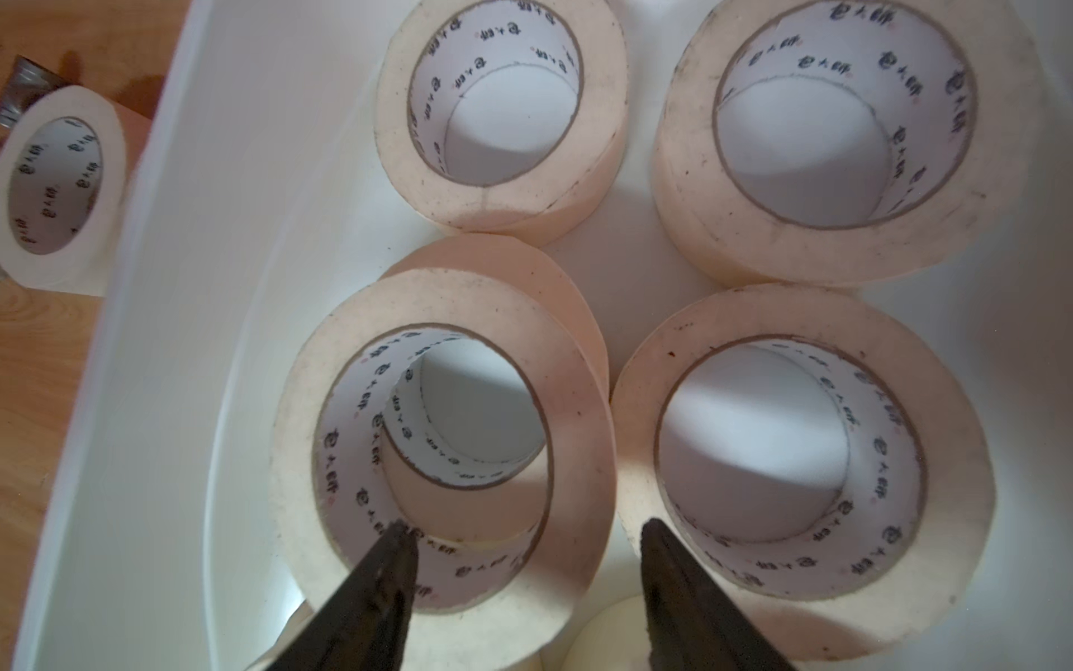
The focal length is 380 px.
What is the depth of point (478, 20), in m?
0.180
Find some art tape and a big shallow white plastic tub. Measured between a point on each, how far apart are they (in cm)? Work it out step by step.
Art tape: at (456, 40), depth ≈ 18.4 cm
Big shallow white plastic tub: at (270, 220), depth ≈ 18.3 cm
Gap across the image ≈ 12.2 cm
Depth gap = 18.4 − 18.3 = 0.1 cm
Distance = √(gap across the image² + depth gap²) = √(12.2² + 0.1²) = 12.2 cm
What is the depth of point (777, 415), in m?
0.159
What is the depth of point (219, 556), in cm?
17.9
